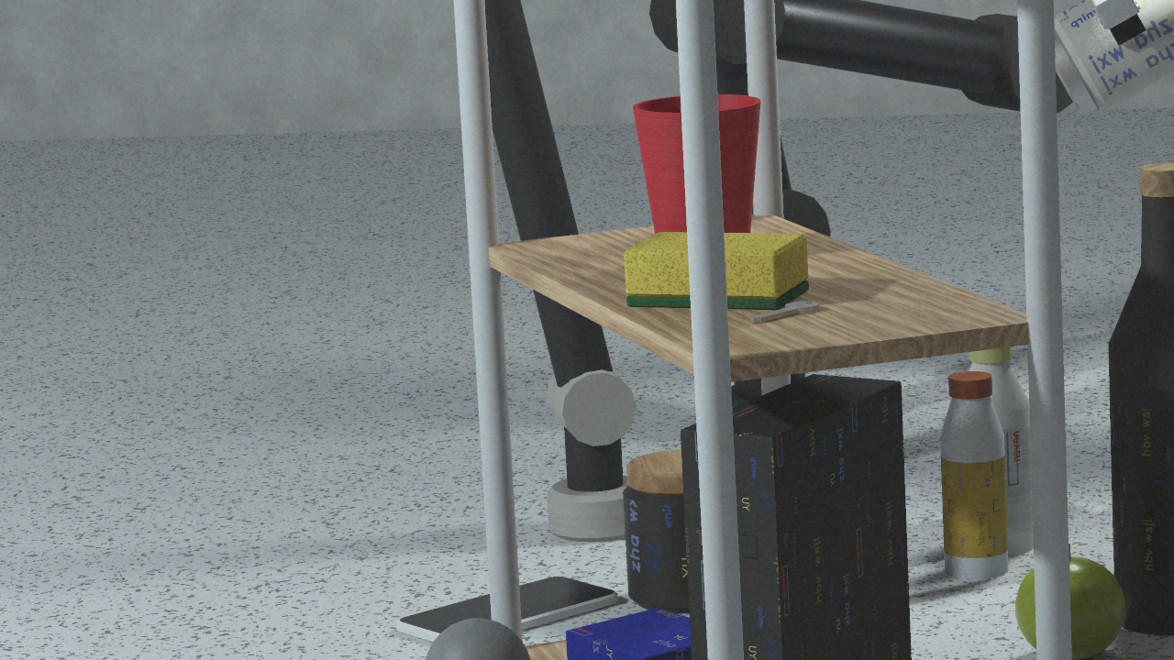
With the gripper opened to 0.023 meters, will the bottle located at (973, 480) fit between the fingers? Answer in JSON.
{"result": false}
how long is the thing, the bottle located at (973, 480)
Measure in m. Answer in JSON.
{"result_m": 0.14}
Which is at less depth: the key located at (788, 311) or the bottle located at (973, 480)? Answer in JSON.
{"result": "key"}
